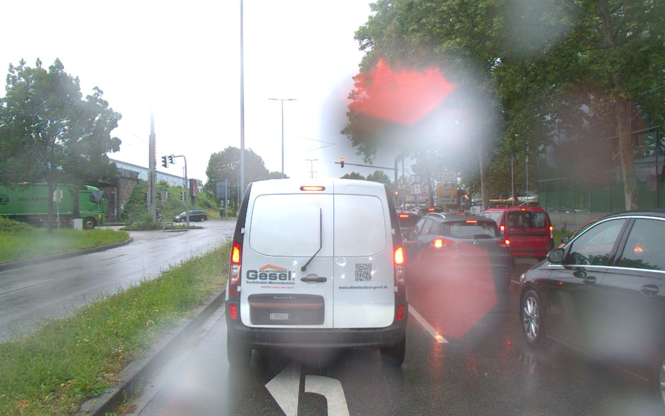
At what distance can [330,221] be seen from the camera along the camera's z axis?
18.0 ft

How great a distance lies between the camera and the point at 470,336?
11.3 meters

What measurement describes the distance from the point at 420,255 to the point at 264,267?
1427 millimetres

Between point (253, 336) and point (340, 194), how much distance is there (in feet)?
4.77

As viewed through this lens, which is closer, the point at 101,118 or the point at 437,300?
the point at 437,300

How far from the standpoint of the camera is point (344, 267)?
5478 mm

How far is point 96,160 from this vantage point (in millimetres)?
30572

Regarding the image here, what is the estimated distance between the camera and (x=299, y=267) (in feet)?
17.9

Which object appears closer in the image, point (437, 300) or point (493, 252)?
point (437, 300)

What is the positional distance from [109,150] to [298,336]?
28.6m

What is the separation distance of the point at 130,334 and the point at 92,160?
26840 mm

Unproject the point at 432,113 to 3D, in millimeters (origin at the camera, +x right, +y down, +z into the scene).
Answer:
(6238, -5616, 37814)

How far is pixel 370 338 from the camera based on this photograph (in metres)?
5.41

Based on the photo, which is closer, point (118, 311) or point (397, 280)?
point (397, 280)

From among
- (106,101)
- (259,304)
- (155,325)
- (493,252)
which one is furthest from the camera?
(106,101)

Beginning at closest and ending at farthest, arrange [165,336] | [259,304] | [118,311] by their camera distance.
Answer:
1. [259,304]
2. [165,336]
3. [118,311]

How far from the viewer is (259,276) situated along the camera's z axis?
544 centimetres

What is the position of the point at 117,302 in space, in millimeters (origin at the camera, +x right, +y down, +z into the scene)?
(-3200, 1344, 9005)

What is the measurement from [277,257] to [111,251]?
25330 millimetres

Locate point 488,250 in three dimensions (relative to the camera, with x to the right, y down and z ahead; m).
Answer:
(2.93, 0.76, 11.42)

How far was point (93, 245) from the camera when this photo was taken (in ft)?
88.5

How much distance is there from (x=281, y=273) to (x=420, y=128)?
30.3 meters

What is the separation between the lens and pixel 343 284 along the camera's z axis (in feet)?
17.9
